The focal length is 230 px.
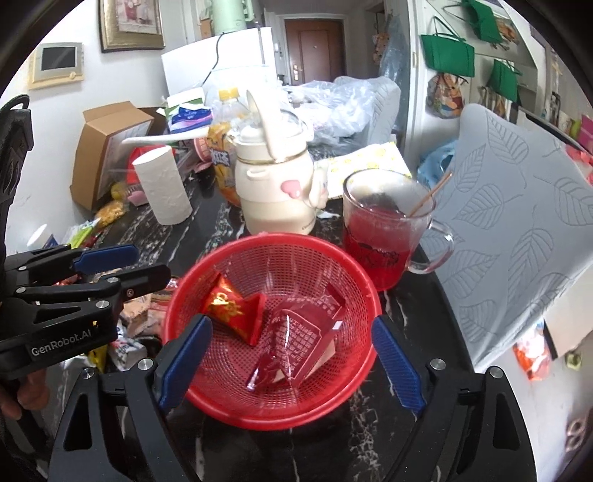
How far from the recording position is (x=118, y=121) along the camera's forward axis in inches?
14.65

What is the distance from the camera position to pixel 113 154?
39.5cm

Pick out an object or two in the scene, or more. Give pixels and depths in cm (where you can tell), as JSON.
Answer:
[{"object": "red basket", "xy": [272, 326]}, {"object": "red-and-gold snack packet", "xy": [232, 310], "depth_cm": 19.7}, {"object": "clear red packet", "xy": [297, 341]}, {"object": "cream kettle", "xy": [278, 189], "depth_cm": 23.0}]

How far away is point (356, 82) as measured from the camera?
0.535 metres

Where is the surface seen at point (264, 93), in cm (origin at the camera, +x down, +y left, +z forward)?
(-14.7, 2.5, 17.1)

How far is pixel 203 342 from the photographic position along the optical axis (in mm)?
99

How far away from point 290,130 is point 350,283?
0.508 feet

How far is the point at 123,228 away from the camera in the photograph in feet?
1.268

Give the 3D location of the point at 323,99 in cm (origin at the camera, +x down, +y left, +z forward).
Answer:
(-50.2, -10.5, 62.0)

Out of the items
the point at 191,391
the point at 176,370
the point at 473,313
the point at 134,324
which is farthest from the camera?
the point at 473,313

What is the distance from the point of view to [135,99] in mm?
610

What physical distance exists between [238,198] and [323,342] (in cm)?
27.4

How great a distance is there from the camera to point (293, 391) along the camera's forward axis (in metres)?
0.168

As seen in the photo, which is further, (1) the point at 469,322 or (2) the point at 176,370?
(1) the point at 469,322

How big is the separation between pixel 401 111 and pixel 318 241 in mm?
1945

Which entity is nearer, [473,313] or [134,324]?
[134,324]

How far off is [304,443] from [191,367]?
13.1cm

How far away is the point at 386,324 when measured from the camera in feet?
0.320
